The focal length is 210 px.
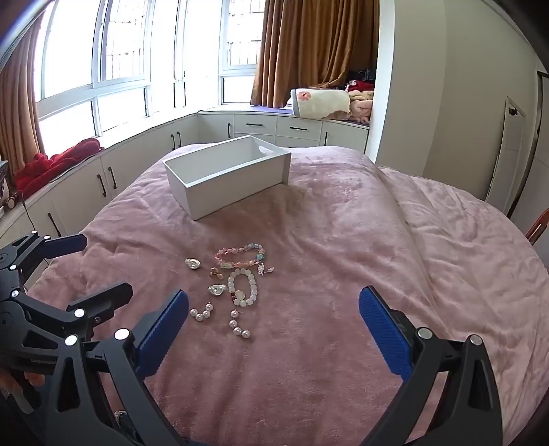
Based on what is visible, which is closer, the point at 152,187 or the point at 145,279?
the point at 145,279

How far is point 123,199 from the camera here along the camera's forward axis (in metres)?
0.50

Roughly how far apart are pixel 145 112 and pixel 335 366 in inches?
93.88

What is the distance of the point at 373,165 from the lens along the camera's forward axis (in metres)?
0.63

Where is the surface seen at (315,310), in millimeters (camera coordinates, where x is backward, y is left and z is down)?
(-285, -59, 119)

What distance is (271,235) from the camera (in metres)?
0.41

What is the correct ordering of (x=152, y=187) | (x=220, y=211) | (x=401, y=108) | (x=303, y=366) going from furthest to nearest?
(x=401, y=108) > (x=152, y=187) > (x=220, y=211) > (x=303, y=366)

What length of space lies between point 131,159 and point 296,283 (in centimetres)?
119.2

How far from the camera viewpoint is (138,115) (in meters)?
1.53

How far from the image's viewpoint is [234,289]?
1.067 feet

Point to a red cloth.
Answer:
(58, 165)

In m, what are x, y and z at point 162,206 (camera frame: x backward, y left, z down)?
(-0.480, 0.281, -0.055)

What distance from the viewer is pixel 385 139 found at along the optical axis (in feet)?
3.62

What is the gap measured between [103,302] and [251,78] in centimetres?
235.8

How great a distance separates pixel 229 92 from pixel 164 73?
2.671 ft

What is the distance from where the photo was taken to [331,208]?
453mm

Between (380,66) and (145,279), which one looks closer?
(145,279)

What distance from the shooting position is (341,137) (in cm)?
145.4
